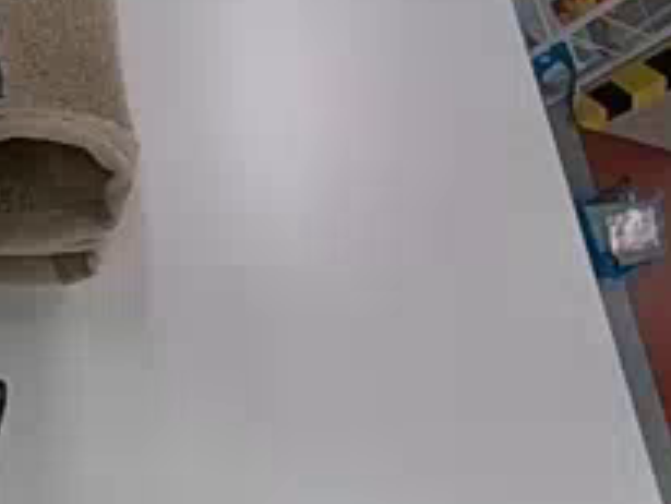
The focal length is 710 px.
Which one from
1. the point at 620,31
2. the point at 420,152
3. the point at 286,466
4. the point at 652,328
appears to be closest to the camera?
the point at 286,466

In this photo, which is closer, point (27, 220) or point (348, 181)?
point (27, 220)

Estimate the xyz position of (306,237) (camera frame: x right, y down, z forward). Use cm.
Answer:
(-1.5, -0.7, 34.7)

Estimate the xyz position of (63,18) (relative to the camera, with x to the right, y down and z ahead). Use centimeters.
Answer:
(-11.0, -9.5, 27.6)

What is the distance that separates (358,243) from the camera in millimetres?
368

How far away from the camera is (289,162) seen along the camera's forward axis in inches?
14.04

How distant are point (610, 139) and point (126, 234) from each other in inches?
97.00

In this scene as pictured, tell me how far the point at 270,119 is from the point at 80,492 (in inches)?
7.84

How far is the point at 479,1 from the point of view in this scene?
1.731ft

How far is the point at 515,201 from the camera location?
0.468m

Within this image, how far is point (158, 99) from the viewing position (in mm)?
319

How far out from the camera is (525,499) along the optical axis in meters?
0.382

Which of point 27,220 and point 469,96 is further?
point 469,96

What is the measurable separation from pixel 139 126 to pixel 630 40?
158.1 centimetres

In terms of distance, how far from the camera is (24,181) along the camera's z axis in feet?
0.782

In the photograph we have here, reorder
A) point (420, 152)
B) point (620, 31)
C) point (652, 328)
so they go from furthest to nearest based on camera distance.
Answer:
point (652, 328)
point (620, 31)
point (420, 152)

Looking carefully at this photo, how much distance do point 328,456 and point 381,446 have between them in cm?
3.1

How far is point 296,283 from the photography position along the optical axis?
334 millimetres

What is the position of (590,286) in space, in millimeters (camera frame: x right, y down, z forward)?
(168, 22, 489)

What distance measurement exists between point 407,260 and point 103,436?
19.1cm

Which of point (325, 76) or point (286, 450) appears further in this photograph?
point (325, 76)

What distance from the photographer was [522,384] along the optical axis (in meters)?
0.411

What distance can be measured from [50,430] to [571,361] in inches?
12.47
